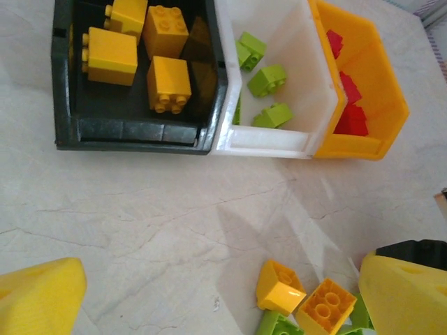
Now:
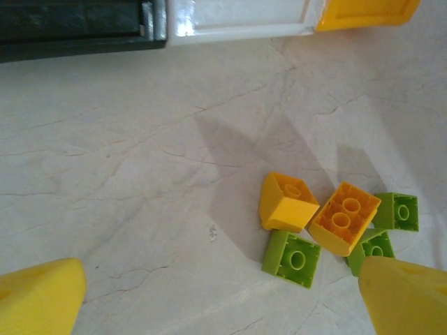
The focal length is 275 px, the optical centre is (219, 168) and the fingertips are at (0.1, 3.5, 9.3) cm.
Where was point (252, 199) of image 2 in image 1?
[251, 280]
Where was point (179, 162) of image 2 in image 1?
[199, 240]
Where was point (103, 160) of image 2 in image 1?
[144, 228]
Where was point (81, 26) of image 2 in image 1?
[158, 136]
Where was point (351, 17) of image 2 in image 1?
[339, 151]
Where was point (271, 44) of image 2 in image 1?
[280, 161]
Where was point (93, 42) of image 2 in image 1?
[162, 146]
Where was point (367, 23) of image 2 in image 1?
[351, 156]
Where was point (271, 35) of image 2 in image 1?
[281, 156]
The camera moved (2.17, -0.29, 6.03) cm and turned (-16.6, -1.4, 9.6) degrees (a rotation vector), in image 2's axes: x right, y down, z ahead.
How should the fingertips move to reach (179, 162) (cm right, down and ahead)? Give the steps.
In image 1: (199, 240)
Lens distortion: small
Without the rotation = (199, 240) rotated by (16.6, 1.4, -9.6) degrees = (212, 161)
Parallax in x = 212 - 179 = 33 px
Pixels from centre = 212 - 219 = -7 px
Depth = (focal length * move right - pixels from centre * move ahead) / parallax = (275 * 2.17 - (-7) * 6.03) / 33 = (596.75 - (-42.21)) / 33 = 638.96 / 33 = 19.4 cm
Right of the camera = (x - centre x) * depth / focal length = (179 - 219) * 19.4 / 275 = -2.8 cm
Down from the camera = (y - centre y) * depth / focal length = (162 - 168) * 19.4 / 275 = -0.4 cm
Offset = (right, down, depth) - fingertips = (-2.8, -0.4, 19.4) - (0.1, 3.5, 9.3) = (-2.9, -3.9, 10.1) cm
Between the fingers? no
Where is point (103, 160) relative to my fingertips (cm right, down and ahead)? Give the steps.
In image 1: (144, 228)
Lens distortion: small
Without the rotation = (144, 228) rotated by (16.6, 1.4, -9.6) degrees = (157, 158)
Parallax in x = 157 - 103 = 54 px
Pixels from centre = 157 - 219 = -62 px
Depth = (focal length * move right - pixels from centre * move ahead) / parallax = (275 * 2.17 - (-62) * 6.03) / 54 = (596.75 - (-373.86)) / 54 = 970.61 / 54 = 18.0 cm
Right of the camera = (x - centre x) * depth / focal length = (103 - 219) * 18.0 / 275 = -7.6 cm
Down from the camera = (y - centre y) * depth / focal length = (160 - 168) * 18.0 / 275 = -0.5 cm
Offset = (right, down, depth) - fingertips = (-7.6, -0.5, 18.0) - (0.1, 3.5, 9.3) = (-7.7, -4.0, 8.7) cm
Between the fingers? no
